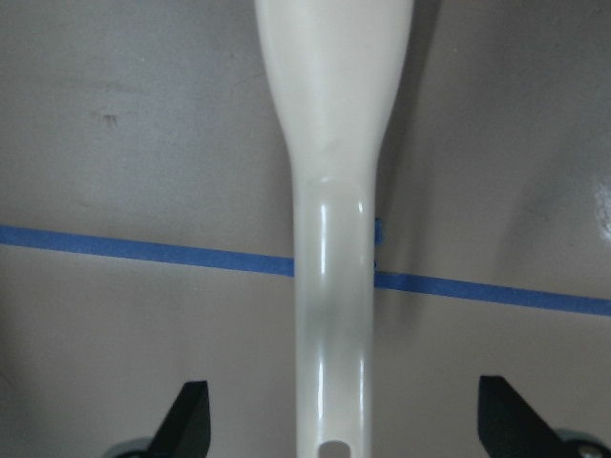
the depth at the spot at (54, 305)? Give it in centimetres. Return JSON. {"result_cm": 21.5}
Depth check: which is nearer the camera, the spot at (101, 201) or the spot at (89, 52)? Return JSON. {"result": "spot at (89, 52)"}
Tell me how far into the scene the spot at (564, 89) sits, measured from the camera. Give it in centimetres. Return JSON. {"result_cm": 16.8}
The spot at (568, 145) farther than the spot at (358, 128) by? Give it in centimetres. Return JSON. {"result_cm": 6.0}
depth from camera for the spot at (194, 70)
Give it in centimetres. Return JSON. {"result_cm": 16.1}
how far is it the spot at (358, 128) to the spot at (101, 201)
Give it in centimetres. Return JSON. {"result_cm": 12.3}
Estimate the distance that separates the spot at (89, 52) and the spot at (568, 145). Give it in centimetres. Return JSON. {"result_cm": 18.8}
